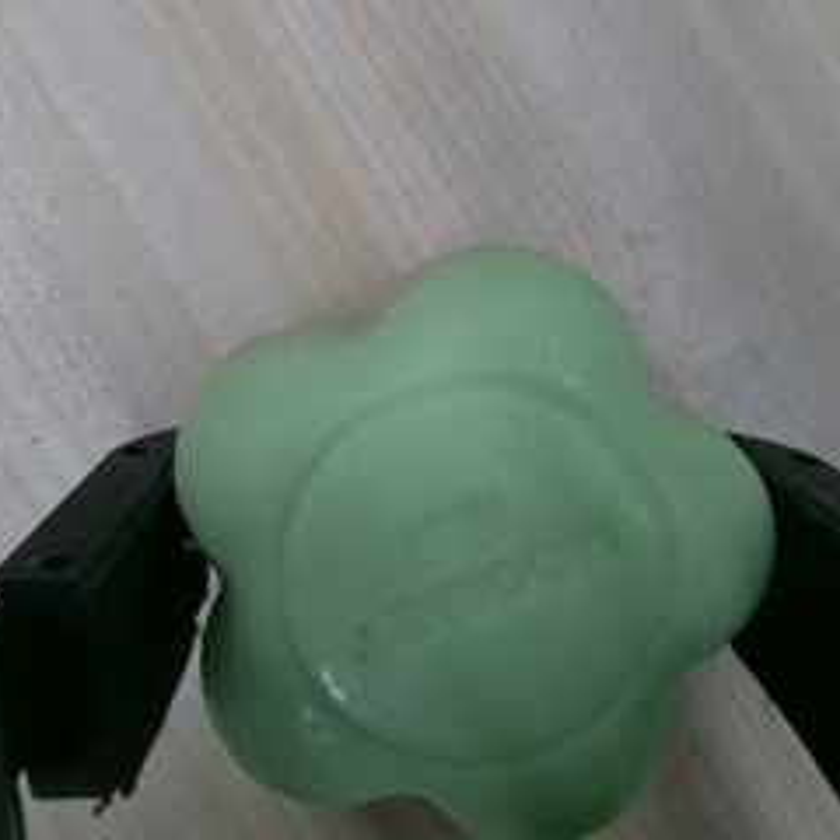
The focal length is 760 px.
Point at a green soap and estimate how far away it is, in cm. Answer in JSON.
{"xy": [481, 526], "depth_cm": 6.2}
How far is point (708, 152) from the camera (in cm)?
10.7
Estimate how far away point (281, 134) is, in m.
0.105
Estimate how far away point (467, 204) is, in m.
0.107
